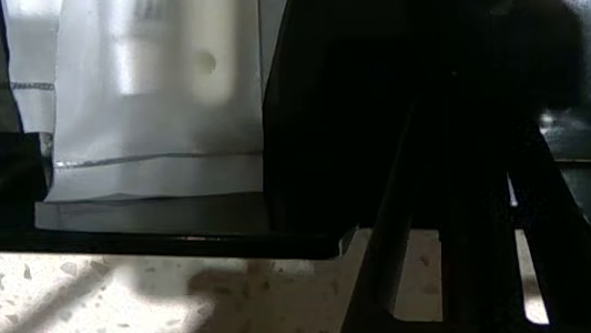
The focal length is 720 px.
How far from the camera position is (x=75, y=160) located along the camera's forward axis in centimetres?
15.9

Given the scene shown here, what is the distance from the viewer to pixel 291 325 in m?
0.199

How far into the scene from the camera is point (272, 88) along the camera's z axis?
169 millimetres

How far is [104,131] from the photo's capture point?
0.157 metres

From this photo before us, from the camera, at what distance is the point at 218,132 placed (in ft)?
0.522

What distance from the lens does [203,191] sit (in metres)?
0.160

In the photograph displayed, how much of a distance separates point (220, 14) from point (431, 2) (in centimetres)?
4.6

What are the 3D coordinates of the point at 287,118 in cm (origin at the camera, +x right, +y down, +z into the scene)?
(-0.1, -1.1, 17.0)

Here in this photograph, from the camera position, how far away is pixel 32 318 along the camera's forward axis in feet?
0.699

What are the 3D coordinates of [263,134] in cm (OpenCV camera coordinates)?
(-0.7, -0.7, 17.1)

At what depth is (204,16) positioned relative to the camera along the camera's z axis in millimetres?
149

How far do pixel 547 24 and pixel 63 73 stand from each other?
103mm

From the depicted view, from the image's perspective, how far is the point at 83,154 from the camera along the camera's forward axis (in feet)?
0.521

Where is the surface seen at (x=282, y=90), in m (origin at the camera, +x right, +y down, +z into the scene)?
(-0.002, -0.018, 0.169)
